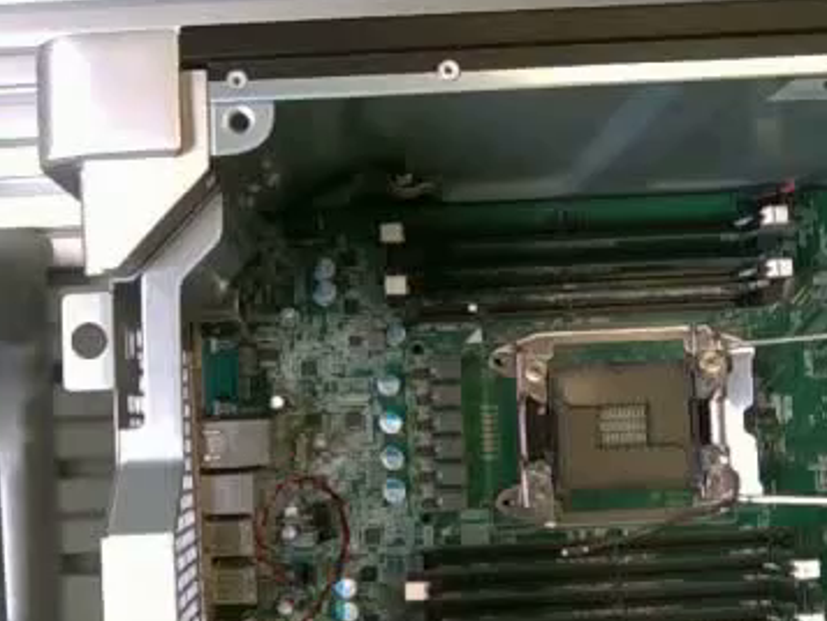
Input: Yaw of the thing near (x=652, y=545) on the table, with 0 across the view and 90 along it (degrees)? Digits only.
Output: 3
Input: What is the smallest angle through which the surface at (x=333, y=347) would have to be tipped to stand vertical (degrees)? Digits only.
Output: 89
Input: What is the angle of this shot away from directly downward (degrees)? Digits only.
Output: 8
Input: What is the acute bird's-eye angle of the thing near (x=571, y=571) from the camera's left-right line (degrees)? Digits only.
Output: 3
